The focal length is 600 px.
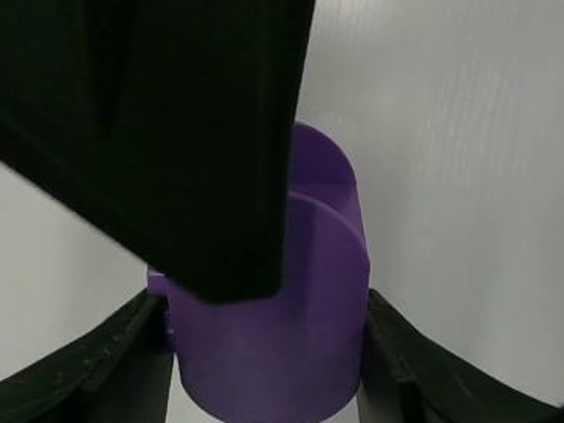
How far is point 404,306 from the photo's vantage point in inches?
14.00

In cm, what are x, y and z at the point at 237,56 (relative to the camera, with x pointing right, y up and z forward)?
(-0.5, 1.8, 7.1)

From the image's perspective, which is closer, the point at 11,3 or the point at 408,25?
the point at 11,3

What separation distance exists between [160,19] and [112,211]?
0.079 ft

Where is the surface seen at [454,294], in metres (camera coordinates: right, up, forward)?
(0.101, -0.049, 0.351)

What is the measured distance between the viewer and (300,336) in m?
0.120

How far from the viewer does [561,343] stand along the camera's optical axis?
0.344 metres

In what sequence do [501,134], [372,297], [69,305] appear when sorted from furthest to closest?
1. [69,305]
2. [501,134]
3. [372,297]

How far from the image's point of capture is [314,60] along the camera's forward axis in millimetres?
357

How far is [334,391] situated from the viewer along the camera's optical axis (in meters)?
0.130

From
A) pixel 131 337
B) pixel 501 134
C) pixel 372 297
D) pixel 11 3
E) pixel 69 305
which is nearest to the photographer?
pixel 11 3

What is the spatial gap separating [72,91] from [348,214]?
0.069 meters

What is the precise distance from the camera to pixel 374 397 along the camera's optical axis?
0.109 metres

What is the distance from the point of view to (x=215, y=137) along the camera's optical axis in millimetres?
75

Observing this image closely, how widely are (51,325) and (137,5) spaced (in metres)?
0.361

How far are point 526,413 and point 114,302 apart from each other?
1.114ft

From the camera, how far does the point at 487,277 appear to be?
34.8 cm

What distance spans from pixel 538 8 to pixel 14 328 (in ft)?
1.230

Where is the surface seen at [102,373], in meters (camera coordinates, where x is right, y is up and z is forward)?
(-0.027, -0.025, 0.092)

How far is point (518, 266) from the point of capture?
0.346 meters

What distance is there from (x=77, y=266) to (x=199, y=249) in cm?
32.5

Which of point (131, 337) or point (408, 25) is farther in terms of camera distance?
point (408, 25)
